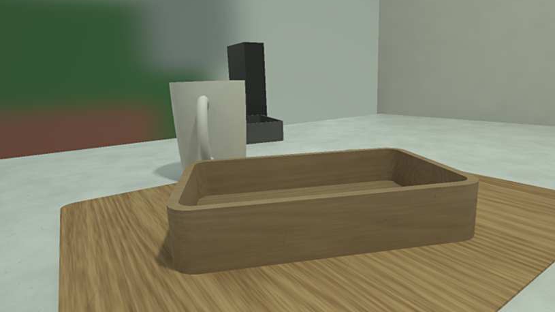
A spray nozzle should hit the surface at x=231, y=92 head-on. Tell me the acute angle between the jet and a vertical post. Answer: roughly 89 deg
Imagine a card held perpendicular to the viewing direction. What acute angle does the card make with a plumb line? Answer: roughly 13 deg
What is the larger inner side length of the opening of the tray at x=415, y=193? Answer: roughly 19.2 cm
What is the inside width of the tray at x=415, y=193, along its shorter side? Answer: roughly 11.3 cm
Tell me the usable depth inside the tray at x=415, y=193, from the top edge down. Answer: roughly 3.3 cm
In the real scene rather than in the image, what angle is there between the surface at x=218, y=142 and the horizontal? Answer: roughly 87 deg
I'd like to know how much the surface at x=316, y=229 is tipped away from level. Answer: roughly 90 deg
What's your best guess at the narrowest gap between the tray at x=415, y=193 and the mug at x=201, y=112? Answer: roughly 1.3 cm
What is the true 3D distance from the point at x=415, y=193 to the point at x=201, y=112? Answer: roughly 20.2 cm
